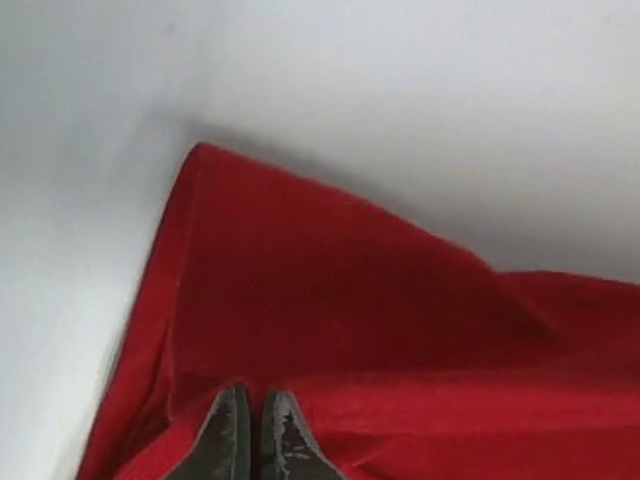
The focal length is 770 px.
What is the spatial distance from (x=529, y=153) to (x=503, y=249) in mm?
30

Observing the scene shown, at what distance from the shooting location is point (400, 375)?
0.745 feet

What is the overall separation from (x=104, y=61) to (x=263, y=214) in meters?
0.055

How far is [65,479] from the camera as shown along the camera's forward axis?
0.213m

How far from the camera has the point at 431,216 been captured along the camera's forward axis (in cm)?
22.8

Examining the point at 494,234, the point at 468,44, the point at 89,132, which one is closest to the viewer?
the point at 89,132

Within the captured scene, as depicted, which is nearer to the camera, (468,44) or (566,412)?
(468,44)

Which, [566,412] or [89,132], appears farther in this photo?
[566,412]

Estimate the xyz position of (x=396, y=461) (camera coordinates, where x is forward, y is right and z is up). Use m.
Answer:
(0.246, 0.025, -0.072)

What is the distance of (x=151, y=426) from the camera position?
210 millimetres

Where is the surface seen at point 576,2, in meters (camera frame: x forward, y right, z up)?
(0.221, 0.069, 0.064)

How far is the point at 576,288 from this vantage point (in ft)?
0.825

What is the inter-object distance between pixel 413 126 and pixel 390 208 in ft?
0.077

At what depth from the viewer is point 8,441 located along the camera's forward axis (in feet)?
0.666

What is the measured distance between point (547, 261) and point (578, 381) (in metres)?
0.040

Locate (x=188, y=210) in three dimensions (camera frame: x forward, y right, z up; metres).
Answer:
(0.200, -0.034, 0.007)

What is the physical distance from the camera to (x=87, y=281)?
0.646 ft

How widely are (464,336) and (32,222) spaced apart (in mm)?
132

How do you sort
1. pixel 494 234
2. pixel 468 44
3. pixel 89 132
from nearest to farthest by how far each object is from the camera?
pixel 89 132, pixel 468 44, pixel 494 234

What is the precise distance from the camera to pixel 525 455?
0.267 meters

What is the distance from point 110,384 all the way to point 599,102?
6.43 inches

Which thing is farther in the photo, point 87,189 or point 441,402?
point 441,402

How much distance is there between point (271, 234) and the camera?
0.683ft
